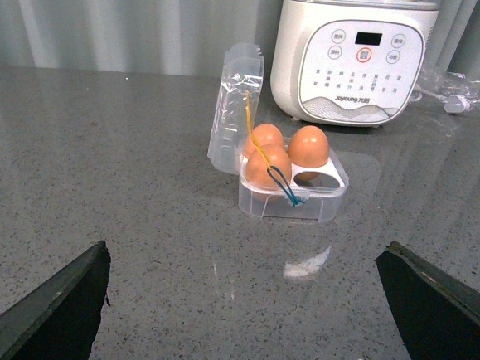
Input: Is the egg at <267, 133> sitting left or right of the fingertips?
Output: Right
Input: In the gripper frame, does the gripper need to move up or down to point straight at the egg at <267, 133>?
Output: Down
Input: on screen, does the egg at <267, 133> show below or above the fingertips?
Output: Above
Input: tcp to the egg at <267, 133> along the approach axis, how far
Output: About 235 millimeters
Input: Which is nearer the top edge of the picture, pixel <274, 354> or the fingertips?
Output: The fingertips
